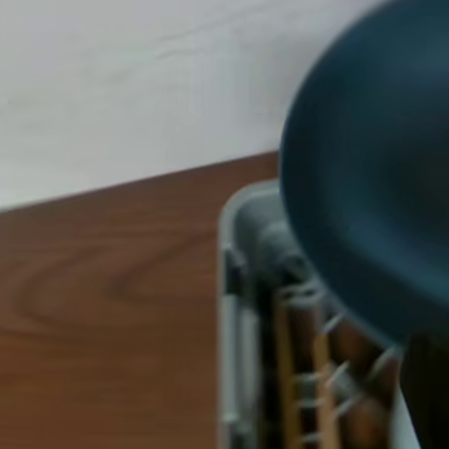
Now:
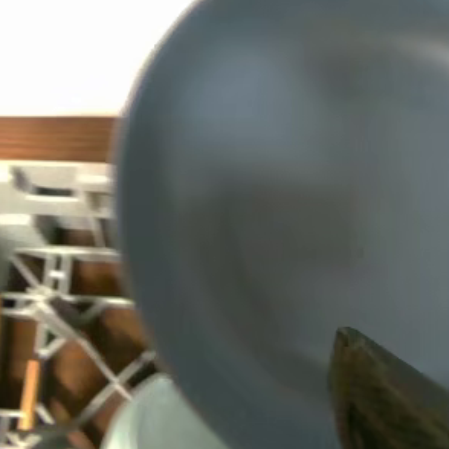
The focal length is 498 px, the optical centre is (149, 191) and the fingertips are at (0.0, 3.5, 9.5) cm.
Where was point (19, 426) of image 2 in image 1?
[319, 386]
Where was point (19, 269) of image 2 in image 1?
[288, 269]
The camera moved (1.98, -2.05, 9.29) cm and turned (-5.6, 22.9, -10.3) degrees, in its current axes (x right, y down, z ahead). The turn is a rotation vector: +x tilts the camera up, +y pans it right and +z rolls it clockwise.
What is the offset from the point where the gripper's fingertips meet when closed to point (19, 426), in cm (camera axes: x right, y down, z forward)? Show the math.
Match in image 1: (319, 386)
Lens distortion: small
Corrected for the turn = (319, 386) rotated by (5.6, -22.9, 10.3) degrees = (82, 333)
Disparity in y = 333 - 426 = -93 px
Pixels from centre = 333 - 191 = 142 px
Depth = (focal length × move down - pixels from centre × move ahead) / disparity = (498 × (-2.05) - 142 × 9.29) / (-93) = (-1020.9 - 1319.18) / (-93) = -2340.08 / (-93) = 25.2 cm
Right of the camera ≈ -6.7 cm
Down from the camera ≈ 12.0 cm
Offset = (right, down, depth) - fingertips = (-6.7, 12.0, 25.2) - (0.0, 3.5, 9.5) = (-6.7, 8.5, 15.7) cm
If I closed now, would that point be between the fingertips? no
